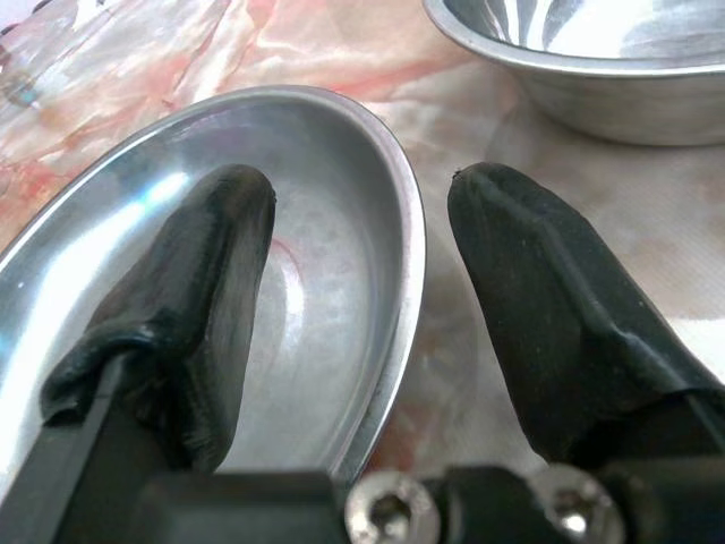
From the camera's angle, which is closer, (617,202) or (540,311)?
(540,311)

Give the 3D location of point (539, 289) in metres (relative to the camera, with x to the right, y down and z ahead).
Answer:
(0.025, 0.004, 0.064)

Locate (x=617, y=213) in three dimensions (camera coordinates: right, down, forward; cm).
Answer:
(6.4, -1.2, 11.3)

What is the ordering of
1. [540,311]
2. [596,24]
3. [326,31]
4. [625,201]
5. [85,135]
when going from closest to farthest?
[540,311] → [625,201] → [596,24] → [326,31] → [85,135]

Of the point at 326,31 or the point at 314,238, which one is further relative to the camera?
the point at 326,31

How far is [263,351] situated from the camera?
0.447 feet

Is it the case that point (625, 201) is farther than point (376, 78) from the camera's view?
No

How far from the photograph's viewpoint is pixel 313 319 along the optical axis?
0.443 feet

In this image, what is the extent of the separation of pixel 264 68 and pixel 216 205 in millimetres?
188

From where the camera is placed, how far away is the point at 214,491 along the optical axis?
0.045 metres

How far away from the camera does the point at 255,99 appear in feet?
0.537

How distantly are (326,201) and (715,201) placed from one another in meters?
0.105

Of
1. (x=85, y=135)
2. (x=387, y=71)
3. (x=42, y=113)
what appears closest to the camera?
(x=387, y=71)

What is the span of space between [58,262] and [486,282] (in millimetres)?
179

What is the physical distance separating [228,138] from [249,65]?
0.091m

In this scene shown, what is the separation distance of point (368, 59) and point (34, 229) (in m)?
0.154

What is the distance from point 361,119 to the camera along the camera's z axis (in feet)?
0.446

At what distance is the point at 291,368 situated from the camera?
0.130m

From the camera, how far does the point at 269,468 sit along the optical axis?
0.118m

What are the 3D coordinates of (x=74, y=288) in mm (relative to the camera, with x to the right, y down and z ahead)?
(-114, 11, 183)

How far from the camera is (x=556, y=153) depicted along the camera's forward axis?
5.14 inches

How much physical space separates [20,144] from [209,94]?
187 mm

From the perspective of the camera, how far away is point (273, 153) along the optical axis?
169 mm
